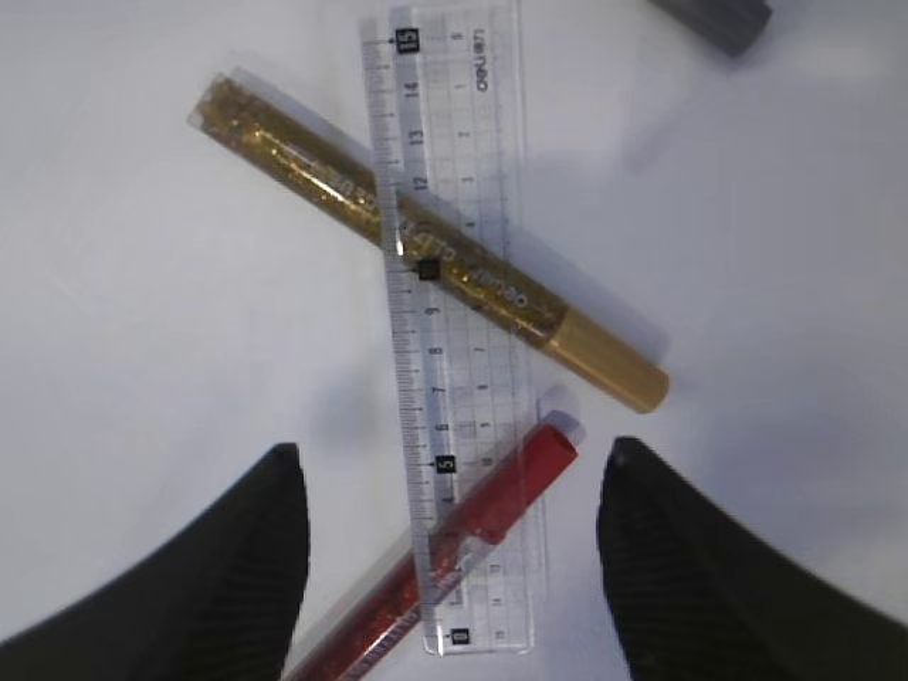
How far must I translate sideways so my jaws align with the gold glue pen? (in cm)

Estimate: 4.4 cm left.

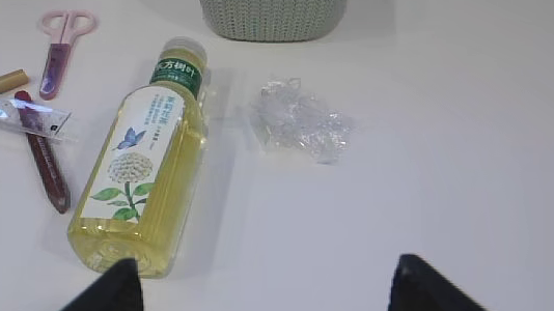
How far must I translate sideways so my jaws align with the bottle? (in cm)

Estimate: 7.9 cm left.

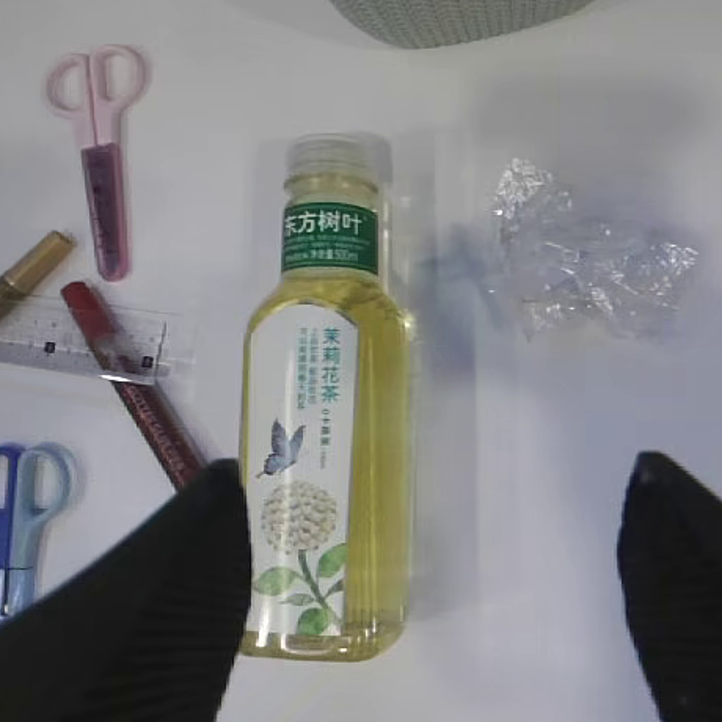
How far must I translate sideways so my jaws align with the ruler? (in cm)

Estimate: 18.6 cm left.

